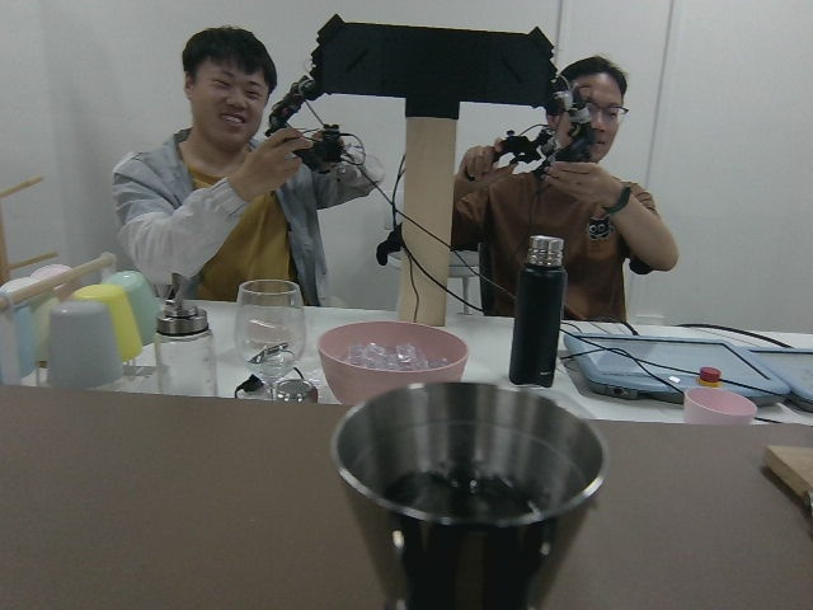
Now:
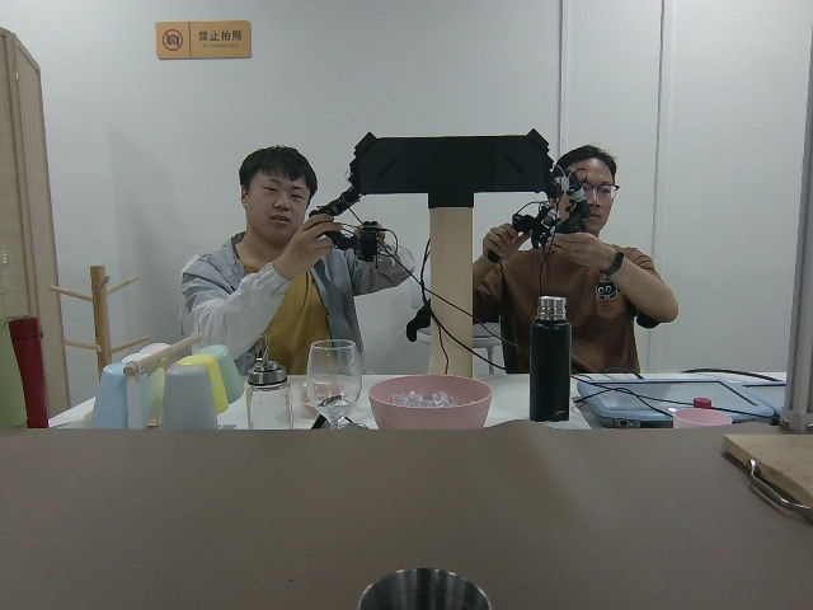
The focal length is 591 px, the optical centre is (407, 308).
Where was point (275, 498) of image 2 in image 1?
[157, 522]
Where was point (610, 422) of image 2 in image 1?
[602, 389]
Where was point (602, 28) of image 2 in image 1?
out of view
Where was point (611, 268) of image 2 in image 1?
[615, 206]
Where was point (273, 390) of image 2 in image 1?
[190, 341]
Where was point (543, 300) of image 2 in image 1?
[536, 241]
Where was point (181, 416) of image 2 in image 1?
[68, 368]
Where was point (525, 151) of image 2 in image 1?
[525, 55]
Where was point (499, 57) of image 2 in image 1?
out of view
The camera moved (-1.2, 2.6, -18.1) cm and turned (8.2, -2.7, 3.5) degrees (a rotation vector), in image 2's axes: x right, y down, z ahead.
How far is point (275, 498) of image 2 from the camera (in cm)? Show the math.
Same point in image 1: (157, 522)
Lens distortion: small
Corrected for the turn = (157, 522) rotated by (-8.2, 2.7, -3.5) degrees = (191, 634)
Shift in y = 634 - 498 = 136 px
Pixels from centre = 634 - 308 = 326 px
Depth = (focal length * move down - pixels from centre * move ahead) / shift = (591 * 2.6 - 326 * (-18.1)) / 136 = (1536.6 - (-5900.6)) / 136 = 7437.2 / 136 = 54.7 cm
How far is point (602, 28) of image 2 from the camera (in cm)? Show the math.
Same point in image 1: out of view, so can't triangulate
Depth by eye ~ 248.7 cm
